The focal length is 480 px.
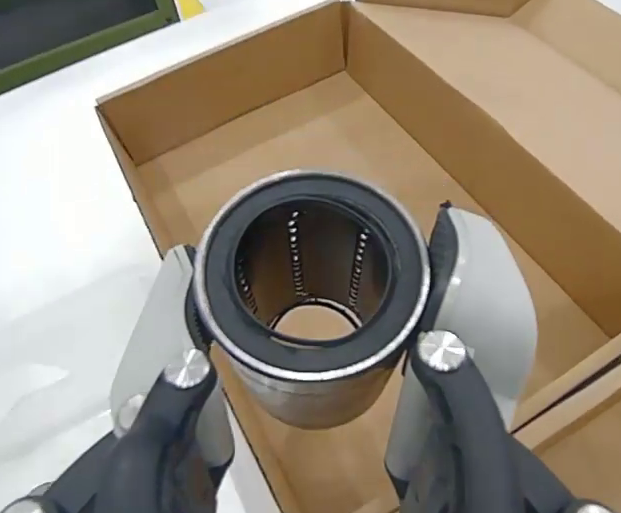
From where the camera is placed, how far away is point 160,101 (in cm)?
35.6

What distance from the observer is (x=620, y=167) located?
28.0 cm

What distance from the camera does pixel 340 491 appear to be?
247 millimetres

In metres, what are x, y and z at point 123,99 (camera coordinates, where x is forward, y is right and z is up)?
(0.342, -0.135, 0.113)

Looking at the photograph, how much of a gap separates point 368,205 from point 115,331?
184 millimetres

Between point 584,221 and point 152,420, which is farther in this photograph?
point 584,221

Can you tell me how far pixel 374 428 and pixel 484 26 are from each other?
0.35m

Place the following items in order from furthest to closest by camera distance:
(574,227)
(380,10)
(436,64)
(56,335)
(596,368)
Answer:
(380,10) > (436,64) > (574,227) > (56,335) > (596,368)

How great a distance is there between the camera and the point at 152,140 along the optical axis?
0.38 m

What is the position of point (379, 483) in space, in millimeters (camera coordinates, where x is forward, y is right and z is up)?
(246, 34, -117)

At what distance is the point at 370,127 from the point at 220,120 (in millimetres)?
123

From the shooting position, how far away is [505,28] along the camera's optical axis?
423 mm

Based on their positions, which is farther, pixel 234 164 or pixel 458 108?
pixel 234 164

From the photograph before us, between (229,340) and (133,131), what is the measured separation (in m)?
0.31

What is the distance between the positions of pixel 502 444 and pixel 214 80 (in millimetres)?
353

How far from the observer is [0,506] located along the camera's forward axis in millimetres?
271

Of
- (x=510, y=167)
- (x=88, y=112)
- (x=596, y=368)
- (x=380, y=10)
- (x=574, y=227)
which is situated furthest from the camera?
(x=88, y=112)

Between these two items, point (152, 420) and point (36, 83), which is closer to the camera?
point (152, 420)

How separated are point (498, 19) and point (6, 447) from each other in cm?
51.9

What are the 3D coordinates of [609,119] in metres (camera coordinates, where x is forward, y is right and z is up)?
(0.338, 0.221, 0.103)

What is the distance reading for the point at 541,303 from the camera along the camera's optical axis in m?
0.28

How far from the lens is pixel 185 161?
1.260 feet

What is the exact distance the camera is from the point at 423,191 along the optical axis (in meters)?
0.34
